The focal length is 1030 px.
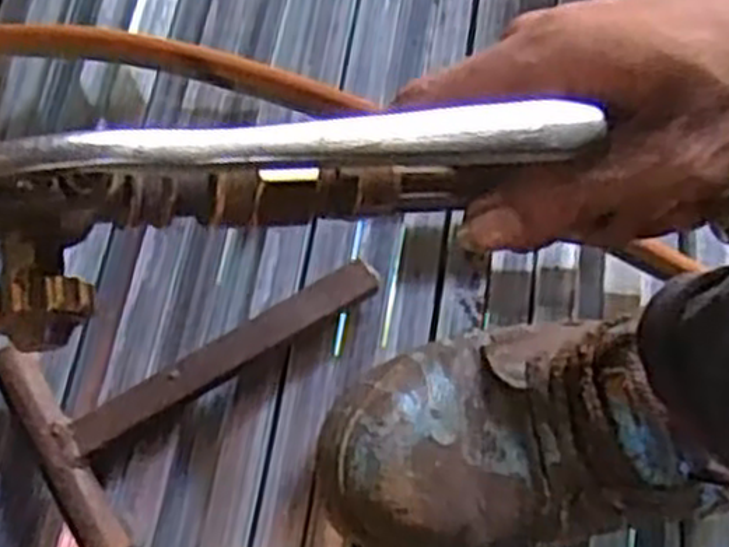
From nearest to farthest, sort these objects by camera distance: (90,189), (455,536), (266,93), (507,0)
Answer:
1. (90,189)
2. (455,536)
3. (266,93)
4. (507,0)

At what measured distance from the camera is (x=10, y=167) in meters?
0.23

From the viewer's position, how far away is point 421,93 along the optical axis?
30.4 cm

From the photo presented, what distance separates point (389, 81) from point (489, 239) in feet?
1.08

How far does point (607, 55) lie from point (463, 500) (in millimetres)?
287

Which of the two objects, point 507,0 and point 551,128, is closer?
point 551,128

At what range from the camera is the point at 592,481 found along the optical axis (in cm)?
51.2

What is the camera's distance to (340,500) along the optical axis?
510 millimetres

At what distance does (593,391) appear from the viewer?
0.51 metres

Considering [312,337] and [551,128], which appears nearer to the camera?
[551,128]

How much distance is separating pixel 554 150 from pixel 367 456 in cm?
25.3

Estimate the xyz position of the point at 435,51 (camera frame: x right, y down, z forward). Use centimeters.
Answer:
(4.4, -13.8, 63.8)

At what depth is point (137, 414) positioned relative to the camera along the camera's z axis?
524mm

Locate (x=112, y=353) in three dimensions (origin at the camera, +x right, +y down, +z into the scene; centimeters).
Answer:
(-13.9, 4.4, 56.1)

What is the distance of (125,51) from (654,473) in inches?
14.35

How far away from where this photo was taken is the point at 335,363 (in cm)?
56.6

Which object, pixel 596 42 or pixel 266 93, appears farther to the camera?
pixel 266 93

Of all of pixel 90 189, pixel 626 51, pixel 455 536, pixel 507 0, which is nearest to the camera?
pixel 90 189

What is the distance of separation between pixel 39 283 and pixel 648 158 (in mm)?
170

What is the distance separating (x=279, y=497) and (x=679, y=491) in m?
0.20

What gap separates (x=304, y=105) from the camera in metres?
0.58

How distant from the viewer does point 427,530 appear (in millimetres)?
516

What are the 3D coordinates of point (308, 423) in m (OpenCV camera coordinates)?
(-0.030, 0.080, 0.558)
